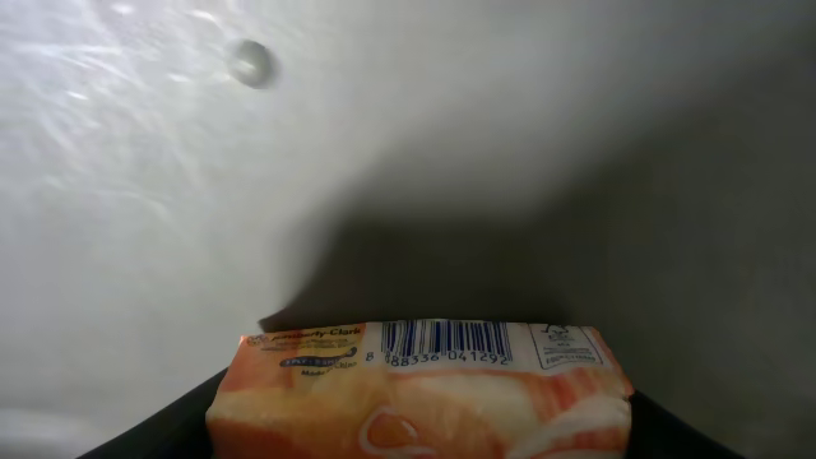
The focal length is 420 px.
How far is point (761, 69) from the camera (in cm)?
6.2
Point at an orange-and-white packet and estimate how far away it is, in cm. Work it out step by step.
Position in the image: (434, 390)
Edges: (219, 388), (631, 388)
Span in pixels = 631 - 219 = 412 px
Real span ~ 7.1 cm
Depth = focal length * real span / span in pixels = 420 * 7.1 / 412 = 7.2 cm
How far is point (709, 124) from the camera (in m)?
0.066
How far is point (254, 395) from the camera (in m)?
0.069
